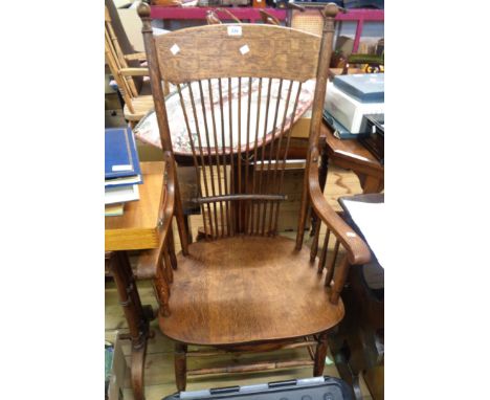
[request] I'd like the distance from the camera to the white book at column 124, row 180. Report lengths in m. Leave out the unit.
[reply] 1.24
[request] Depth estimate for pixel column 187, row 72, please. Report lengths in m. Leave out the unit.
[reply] 1.45
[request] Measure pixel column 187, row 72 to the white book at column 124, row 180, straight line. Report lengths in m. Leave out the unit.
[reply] 0.44
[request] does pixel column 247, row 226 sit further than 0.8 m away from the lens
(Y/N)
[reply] Y
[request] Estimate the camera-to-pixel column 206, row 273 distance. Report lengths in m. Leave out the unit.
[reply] 1.61
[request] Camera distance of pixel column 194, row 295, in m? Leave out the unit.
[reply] 1.51
